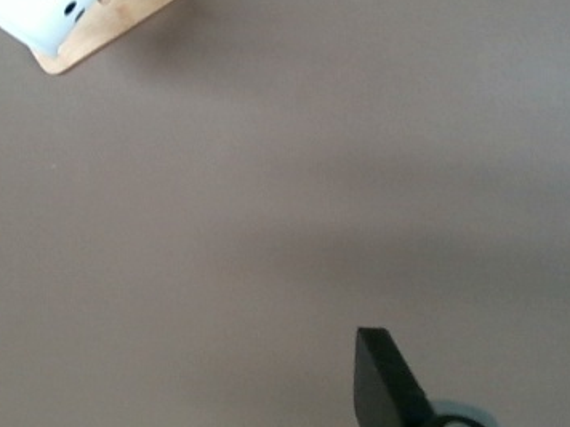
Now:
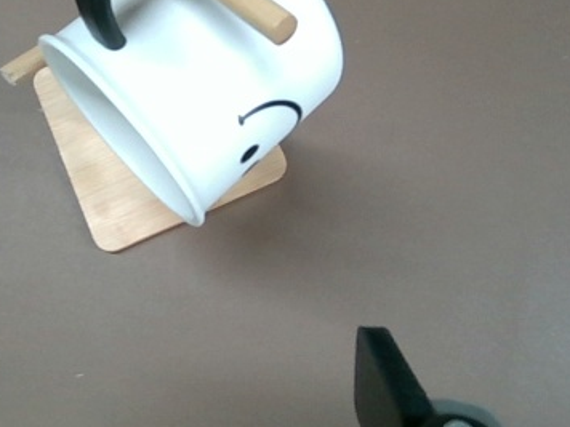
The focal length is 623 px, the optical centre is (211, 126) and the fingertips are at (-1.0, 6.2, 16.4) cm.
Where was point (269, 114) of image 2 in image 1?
out of view
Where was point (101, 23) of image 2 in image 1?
out of view
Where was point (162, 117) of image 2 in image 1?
out of view
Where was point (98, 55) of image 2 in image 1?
out of view
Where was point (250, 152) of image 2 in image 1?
[70, 7]
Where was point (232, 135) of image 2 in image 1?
[50, 1]
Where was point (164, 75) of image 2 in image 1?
out of view
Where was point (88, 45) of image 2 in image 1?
out of view
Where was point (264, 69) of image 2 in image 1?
out of view
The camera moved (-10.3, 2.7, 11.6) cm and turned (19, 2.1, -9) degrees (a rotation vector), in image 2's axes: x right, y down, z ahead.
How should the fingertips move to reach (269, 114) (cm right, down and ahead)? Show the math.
In image 1: out of view, so can't triangulate
Estimated depth ~ 22.4 cm
Right of the camera = (x - centre x) * depth / focal length = (269 - 211) * 22.4 / 623 = 2.1 cm
Down from the camera = (y - centre y) * depth / focal length = (114 - 126) * 22.4 / 623 = -0.4 cm
Offset = (right, down, depth) - fingertips = (2.1, -0.4, 22.4) - (-1.0, 6.2, 16.4) = (3.1, -6.6, 6.0) cm
Between the fingers? no
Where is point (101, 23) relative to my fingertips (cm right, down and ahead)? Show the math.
In image 1: out of view, so can't triangulate
Estimated depth ~ 19.9 cm
Right of the camera = (x - centre x) * depth / focal length = (101 - 211) * 19.9 / 623 = -3.5 cm
Down from the camera = (y - centre y) * depth / focal length = (23 - 126) * 19.9 / 623 = -3.3 cm
Offset = (right, down, depth) - fingertips = (-3.5, -3.3, 19.9) - (-1.0, 6.2, 16.4) = (-2.5, -9.5, 3.5) cm
Between the fingers? no
